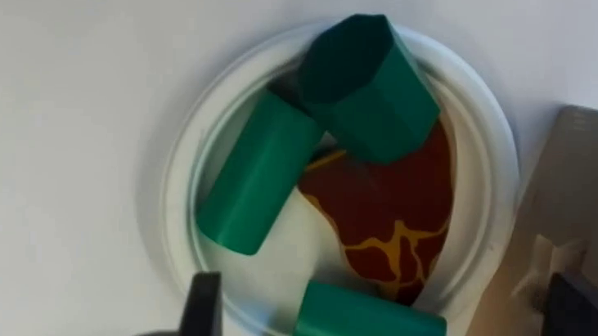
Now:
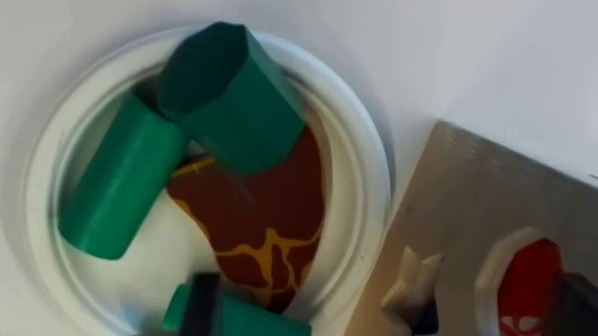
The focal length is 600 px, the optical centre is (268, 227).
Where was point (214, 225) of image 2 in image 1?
[343, 219]
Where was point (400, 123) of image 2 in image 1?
[525, 112]
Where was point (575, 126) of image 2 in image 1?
out of view
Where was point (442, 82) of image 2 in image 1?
[568, 66]
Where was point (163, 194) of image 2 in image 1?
[295, 189]
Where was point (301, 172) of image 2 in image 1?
[430, 163]
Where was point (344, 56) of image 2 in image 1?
[469, 46]
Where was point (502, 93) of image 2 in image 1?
out of view
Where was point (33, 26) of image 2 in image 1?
[172, 32]
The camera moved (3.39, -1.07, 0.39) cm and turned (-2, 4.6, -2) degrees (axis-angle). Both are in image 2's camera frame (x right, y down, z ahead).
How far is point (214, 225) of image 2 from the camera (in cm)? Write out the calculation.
Match in image 1: (343, 219)
Lens distortion: small
Corrected for the turn = (343, 219) rotated by (2, -4.6, 2) degrees = (295, 200)
Parallax in x = 295 - 214 = 81 px
Pixels from centre = 295 - 268 = 27 px
Depth = (focal length * move right - pixels from centre * move ahead) / parallax = (600 * 3.39 - 27 * 0.39) / 81 = (2034 - 10.53) / 81 = 2023.47 / 81 = 25.0 cm
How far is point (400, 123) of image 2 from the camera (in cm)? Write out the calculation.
Match in image 1: (525, 112)
Lens distortion: small
Corrected for the turn = (525, 112) rotated by (2, -4.6, 2) degrees = (475, 102)
Parallax in x = 475 - 400 = 75 px
Pixels from centre = 475 - 268 = 207 px
Depth = (focal length * move right - pixels from centre * move ahead) / parallax = (600 * 3.39 - 207 * 0.39) / 75 = (2034 - 80.73) / 75 = 1953.27 / 75 = 26.0 cm
